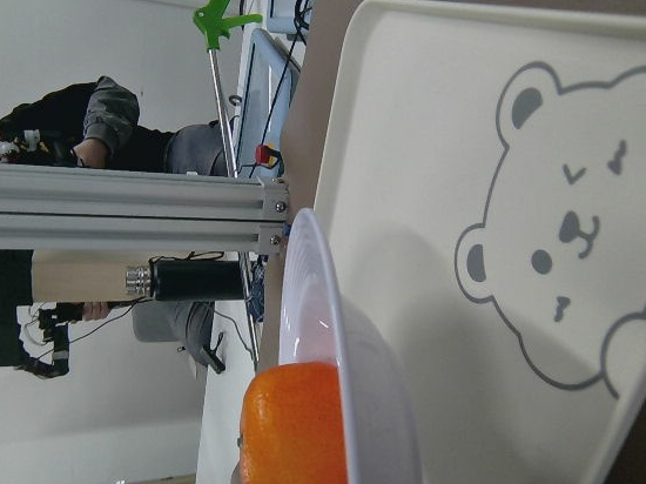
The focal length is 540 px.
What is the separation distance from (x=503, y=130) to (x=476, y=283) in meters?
0.07

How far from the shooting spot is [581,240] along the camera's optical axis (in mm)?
194

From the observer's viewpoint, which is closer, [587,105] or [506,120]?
[587,105]

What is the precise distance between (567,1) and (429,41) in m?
0.09

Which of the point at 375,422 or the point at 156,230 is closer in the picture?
the point at 375,422

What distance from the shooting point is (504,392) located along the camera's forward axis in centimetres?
22.9

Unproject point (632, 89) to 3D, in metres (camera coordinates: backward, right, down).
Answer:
(-0.177, 0.099, -0.049)

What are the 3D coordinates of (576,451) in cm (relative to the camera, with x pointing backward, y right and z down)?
(-19.3, 9.0, 7.4)

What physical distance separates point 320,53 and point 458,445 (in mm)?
305

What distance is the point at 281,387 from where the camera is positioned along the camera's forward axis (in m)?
0.20

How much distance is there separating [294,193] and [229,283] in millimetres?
494

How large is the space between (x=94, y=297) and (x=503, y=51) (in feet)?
3.51

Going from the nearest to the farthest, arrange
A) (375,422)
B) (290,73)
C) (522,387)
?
(375,422) → (522,387) → (290,73)

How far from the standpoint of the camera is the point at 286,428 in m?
0.18

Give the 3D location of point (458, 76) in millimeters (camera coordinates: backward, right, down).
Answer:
(-263, 65, -79)

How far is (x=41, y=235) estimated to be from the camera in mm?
430

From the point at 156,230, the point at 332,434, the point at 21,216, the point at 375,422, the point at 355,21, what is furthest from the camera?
the point at 156,230

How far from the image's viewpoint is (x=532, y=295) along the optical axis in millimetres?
215

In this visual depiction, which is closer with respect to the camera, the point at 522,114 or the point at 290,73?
the point at 522,114

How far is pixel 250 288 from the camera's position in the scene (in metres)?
0.88

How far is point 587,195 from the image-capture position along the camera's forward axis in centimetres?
19.2

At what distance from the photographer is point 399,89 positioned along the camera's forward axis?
12.34 inches

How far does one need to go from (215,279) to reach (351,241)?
598 mm
